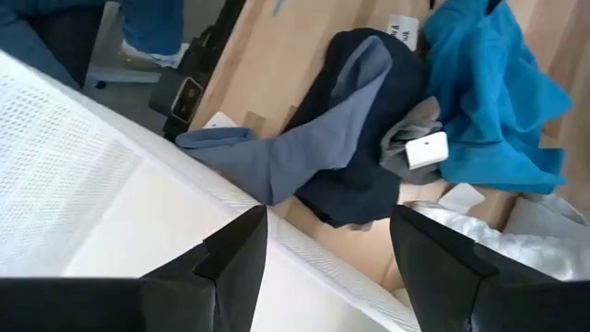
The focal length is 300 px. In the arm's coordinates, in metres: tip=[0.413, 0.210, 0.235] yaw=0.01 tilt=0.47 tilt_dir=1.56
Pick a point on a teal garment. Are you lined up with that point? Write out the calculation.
Teal garment: pixel (525, 100)
Spot straight below the gripper: (306, 206)
Gap right in the picture ≈ 0.221 m
Gap up in the picture ≈ 0.109 m
Picture right, in the arm's axes = (cos(yaw), sin(yaw)) = (cos(0.01), sin(0.01)) = (1.000, 0.010)
Picture up, in the arm's axes = (-sin(yaw), cos(yaw)) = (-0.010, 1.000)
Move = gap right * picture right + gap up * picture up = 0.221 * (1.000, 0.010) + 0.109 * (-0.010, 1.000) = (0.220, 0.111) m
New position = tip + move = (0.413, 0.210) + (0.220, 0.111) = (0.633, 0.321) m
Length of the move = sqrt(0.220^2 + 0.111^2) = 0.246 m
Lined up (within 0.02 m)? 0.246 >= 0.02, so no
